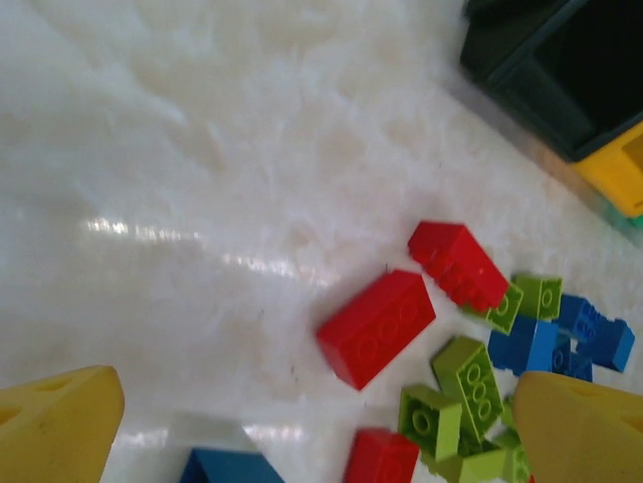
Input: If this picture were rotated 180 degrees, would the blue lego located at column 520, row 351 end up to the right or left of the blue brick located at column 208, row 465?
Output: left
Input: Seen from the camera, which direction should I sweep my arm to get from the red lego located at column 363, row 337 over to the blue lego located at column 520, row 351: right or left?
Output: right
Input: Which object has less sideways clearance from the picture's left border, the red lego located at column 363, row 337 or the blue brick located at column 208, row 465?
Output: the blue brick
